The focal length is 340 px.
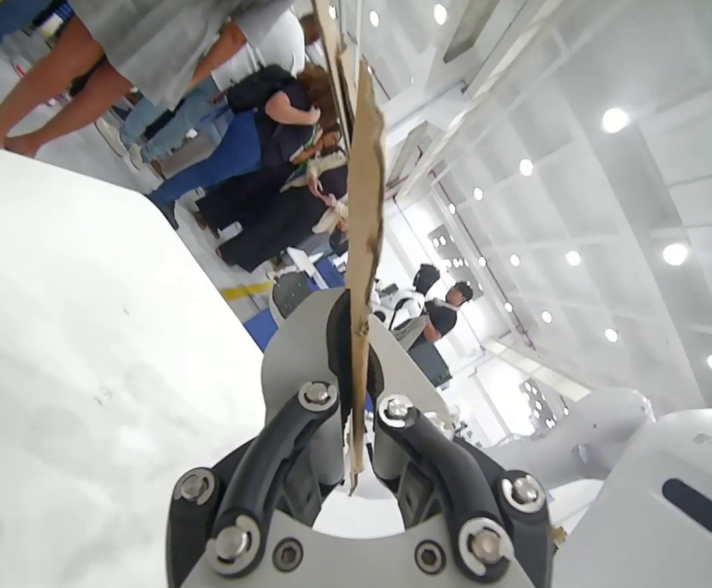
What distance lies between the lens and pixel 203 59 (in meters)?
1.368

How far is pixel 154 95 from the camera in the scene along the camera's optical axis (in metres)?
1.309

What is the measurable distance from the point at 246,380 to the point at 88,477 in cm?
33.4

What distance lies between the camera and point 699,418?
0.330 meters

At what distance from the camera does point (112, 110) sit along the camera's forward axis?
259.8 centimetres

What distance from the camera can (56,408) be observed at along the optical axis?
25.9cm

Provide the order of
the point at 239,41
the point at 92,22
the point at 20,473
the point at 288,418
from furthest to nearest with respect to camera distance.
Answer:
the point at 239,41, the point at 92,22, the point at 20,473, the point at 288,418

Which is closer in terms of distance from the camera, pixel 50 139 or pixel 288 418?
pixel 288 418

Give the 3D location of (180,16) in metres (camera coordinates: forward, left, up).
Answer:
(1.165, 0.606, 0.957)

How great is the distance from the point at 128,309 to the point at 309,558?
461 millimetres

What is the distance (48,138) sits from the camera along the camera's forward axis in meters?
1.393

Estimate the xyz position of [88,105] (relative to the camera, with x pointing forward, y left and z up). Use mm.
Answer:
(1329, 1069, 759)

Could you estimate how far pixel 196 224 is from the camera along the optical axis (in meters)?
3.043

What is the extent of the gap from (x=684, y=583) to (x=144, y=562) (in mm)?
452

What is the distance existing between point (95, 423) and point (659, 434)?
57.8 cm

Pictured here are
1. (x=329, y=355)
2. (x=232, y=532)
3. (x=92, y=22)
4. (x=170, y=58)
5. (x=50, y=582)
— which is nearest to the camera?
(x=232, y=532)

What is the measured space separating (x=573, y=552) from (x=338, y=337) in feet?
1.420

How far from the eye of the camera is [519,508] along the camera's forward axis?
0.208 ft

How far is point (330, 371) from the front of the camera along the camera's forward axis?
0.102 metres

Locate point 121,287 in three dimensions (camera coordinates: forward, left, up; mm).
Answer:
(434, 308, 9)

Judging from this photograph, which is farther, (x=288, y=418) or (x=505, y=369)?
(x=505, y=369)

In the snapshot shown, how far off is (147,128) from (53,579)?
3072 mm

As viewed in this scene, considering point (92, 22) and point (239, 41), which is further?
point (239, 41)
